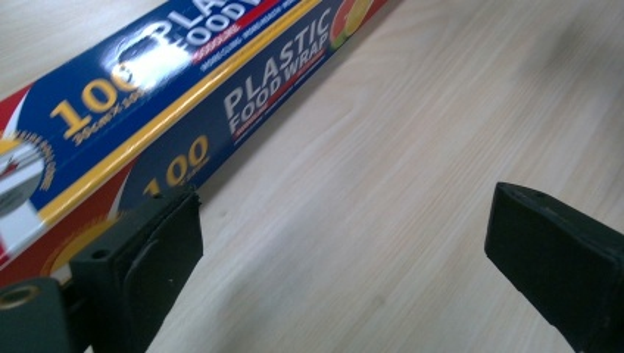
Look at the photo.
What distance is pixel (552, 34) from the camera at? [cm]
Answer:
25.8 cm
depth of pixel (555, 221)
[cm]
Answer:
7.2 cm
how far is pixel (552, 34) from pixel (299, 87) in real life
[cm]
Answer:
22.2 cm
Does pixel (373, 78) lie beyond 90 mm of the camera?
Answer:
yes
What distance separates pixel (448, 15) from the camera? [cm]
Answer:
25.4 cm
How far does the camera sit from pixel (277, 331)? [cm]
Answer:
13.4 cm
